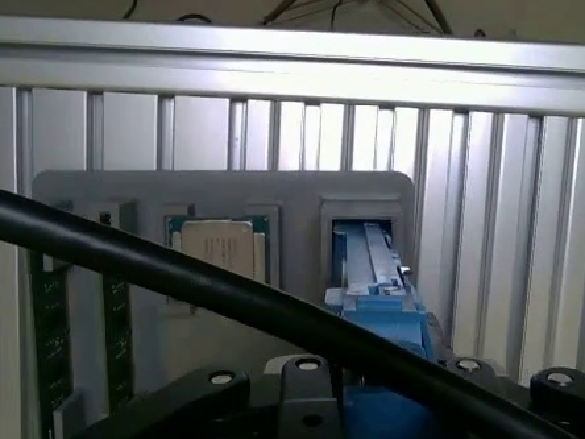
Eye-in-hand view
How far does pixel column 388, row 189 sit from the small square silver chip seen at column 222, row 249?
Answer: 9.2 cm
depth of the small square silver chip seen at column 222, row 249
Answer: 27.2 cm
Depth reading at pixel column 554, row 156?
Answer: 26.8 cm
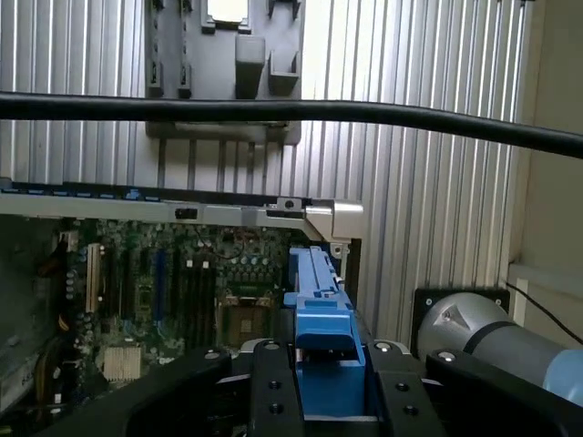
How far does pixel column 355, row 151 sit from pixel column 543, row 340?
Answer: 33.3 cm
depth of pixel column 403, row 98
Answer: 52.7 cm
Depth reading at pixel column 355, row 151?
Answer: 52.2 cm
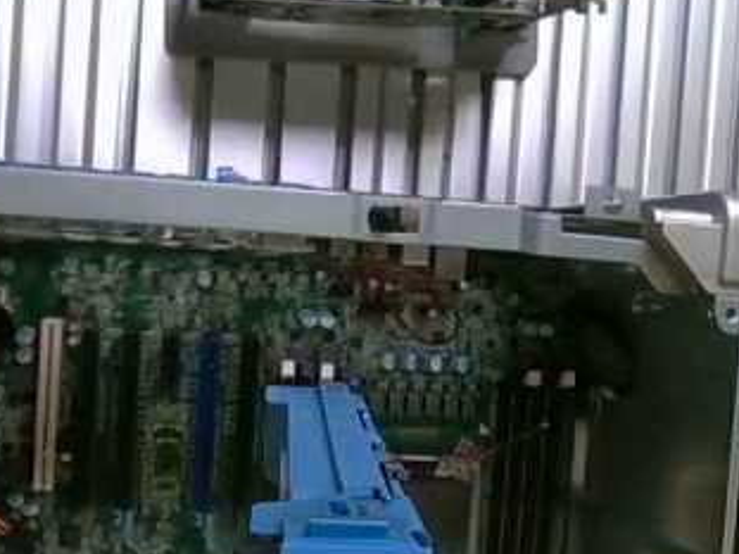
How far does pixel column 450, row 383 sit from pixel column 29, row 203?
Answer: 27.7 cm
depth of pixel column 29, row 203
Answer: 31.3 cm
Depth reading at pixel column 590, row 505?
Answer: 52.8 cm
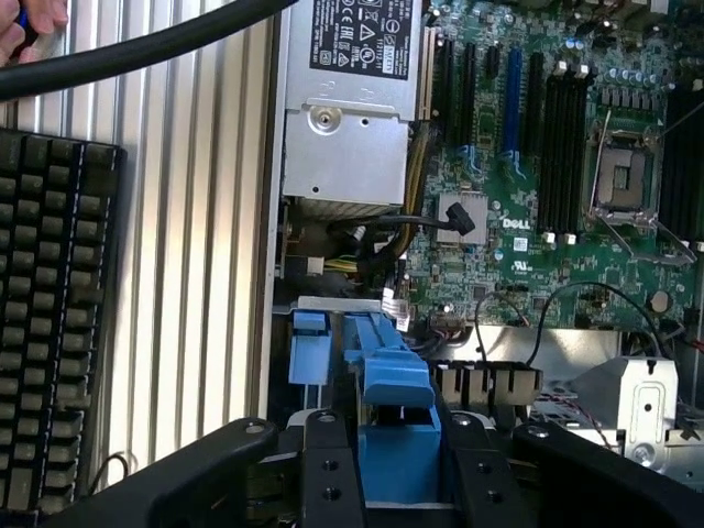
How far does the blue carrier seen at column 392, row 384 sit from the keyboard seen at column 45, row 320?
Answer: 32.5 cm
depth of the blue carrier seen at column 392, row 384
Answer: 11.2 cm
Depth reading at pixel column 395, row 446?
Answer: 10.7 cm
